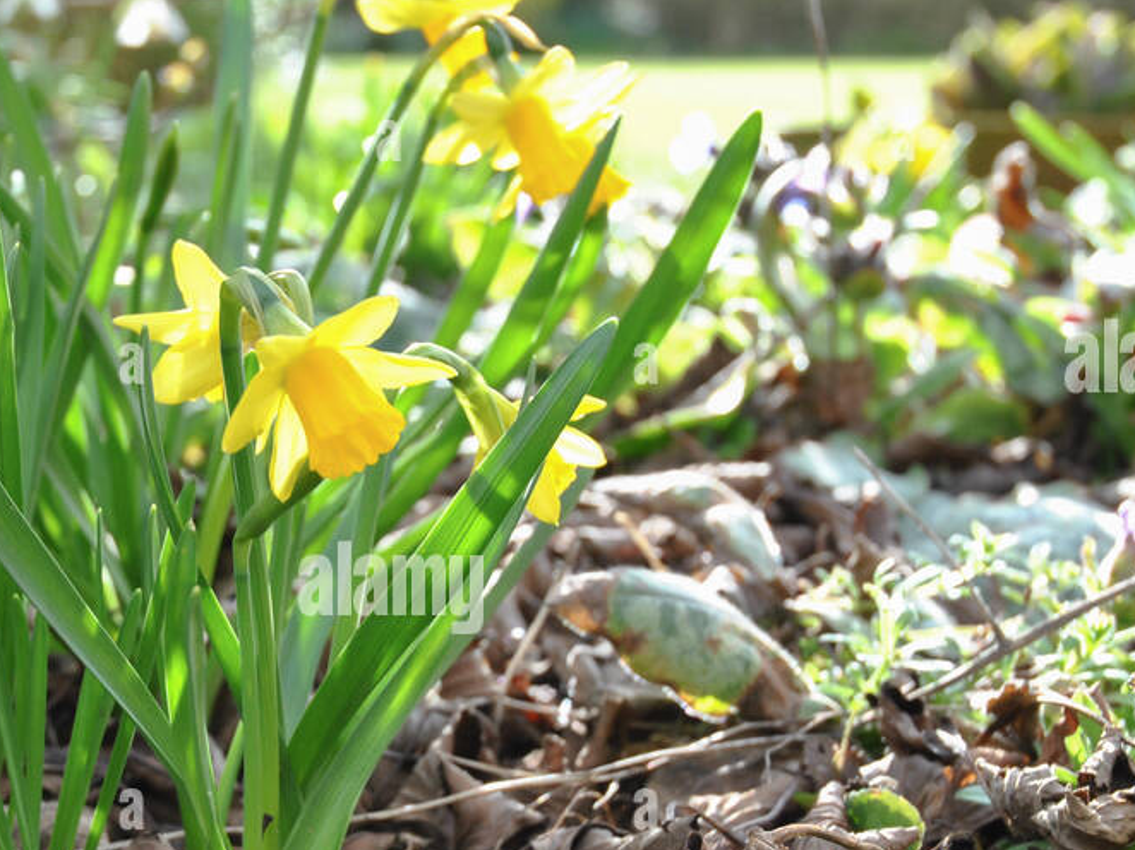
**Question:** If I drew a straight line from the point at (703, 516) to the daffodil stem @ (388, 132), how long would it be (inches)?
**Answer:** ~8.5 inches

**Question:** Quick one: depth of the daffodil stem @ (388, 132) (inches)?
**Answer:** ~24.7 inches

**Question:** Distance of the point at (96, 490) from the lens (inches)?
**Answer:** ~25.1 inches

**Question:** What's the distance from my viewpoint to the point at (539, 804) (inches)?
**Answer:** ~26.3 inches

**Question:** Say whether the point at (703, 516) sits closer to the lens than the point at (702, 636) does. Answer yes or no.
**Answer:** No

